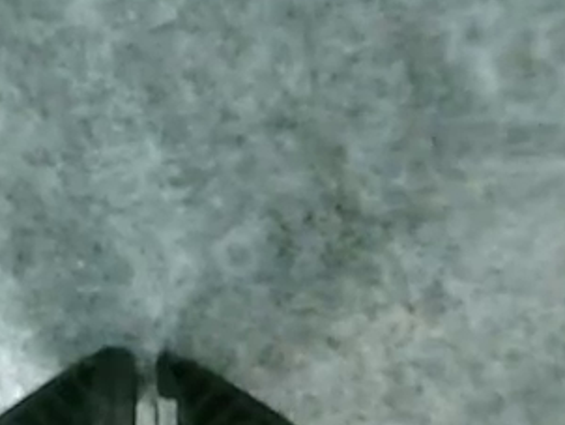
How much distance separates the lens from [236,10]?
4.90 inches

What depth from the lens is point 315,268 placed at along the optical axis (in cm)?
13.9

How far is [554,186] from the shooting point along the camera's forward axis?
0.138 metres

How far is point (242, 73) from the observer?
127mm

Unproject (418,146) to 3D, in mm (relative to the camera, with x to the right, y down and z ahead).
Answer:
(20, -10, 134)

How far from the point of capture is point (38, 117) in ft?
0.413

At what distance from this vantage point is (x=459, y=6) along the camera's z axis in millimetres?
127

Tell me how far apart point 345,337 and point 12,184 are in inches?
2.34

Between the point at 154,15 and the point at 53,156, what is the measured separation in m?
0.026

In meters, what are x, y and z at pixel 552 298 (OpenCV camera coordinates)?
(0.043, 0.014, 0.144)

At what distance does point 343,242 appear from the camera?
0.138m

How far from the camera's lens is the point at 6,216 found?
13.0cm

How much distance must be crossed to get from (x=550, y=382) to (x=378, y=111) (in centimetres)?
5.5

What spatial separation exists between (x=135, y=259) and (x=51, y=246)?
0.54 inches

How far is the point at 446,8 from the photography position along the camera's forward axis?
4.99 inches

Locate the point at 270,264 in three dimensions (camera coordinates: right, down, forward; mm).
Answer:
(-2, 8, 138)

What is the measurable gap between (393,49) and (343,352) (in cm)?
5.0
